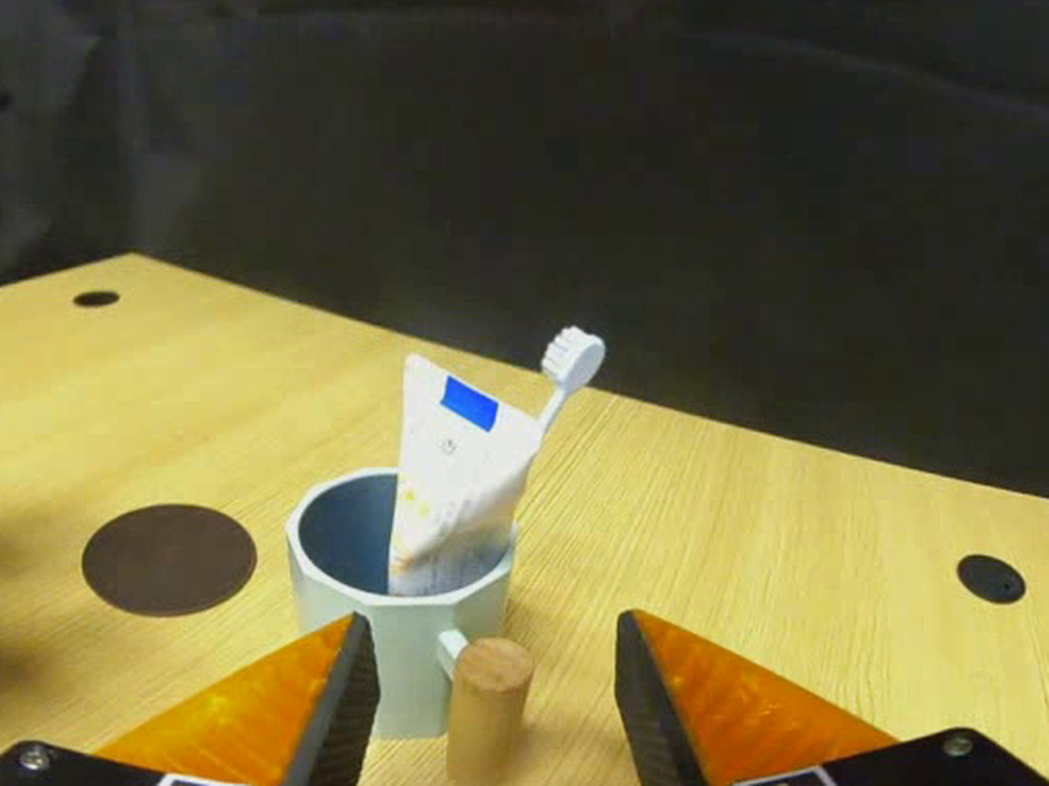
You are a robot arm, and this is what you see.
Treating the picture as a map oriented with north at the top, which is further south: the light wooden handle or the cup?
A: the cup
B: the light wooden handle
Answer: B
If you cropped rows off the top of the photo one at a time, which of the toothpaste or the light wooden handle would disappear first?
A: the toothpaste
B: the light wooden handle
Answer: A
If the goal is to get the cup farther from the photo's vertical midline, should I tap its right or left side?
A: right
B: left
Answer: A
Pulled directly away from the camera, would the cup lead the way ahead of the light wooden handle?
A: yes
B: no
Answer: A
